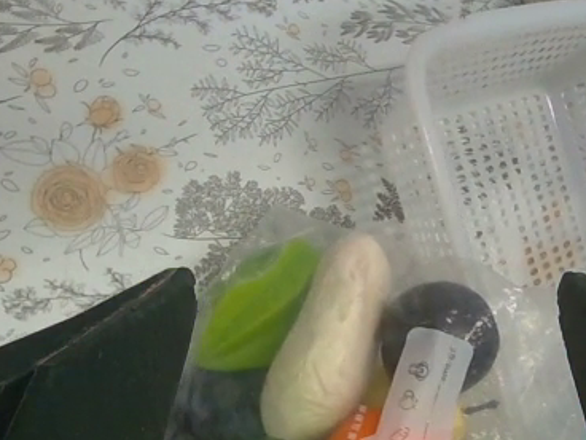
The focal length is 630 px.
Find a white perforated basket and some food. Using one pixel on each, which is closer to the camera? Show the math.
White perforated basket: pixel (540, 149), depth ≈ 55.6 cm
Food: pixel (317, 380), depth ≈ 31.8 cm
Compare the depths: 31.8 < 55.6
Closer to the camera: food
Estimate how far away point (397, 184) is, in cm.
45.6
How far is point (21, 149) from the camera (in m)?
0.35
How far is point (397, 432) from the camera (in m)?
0.30
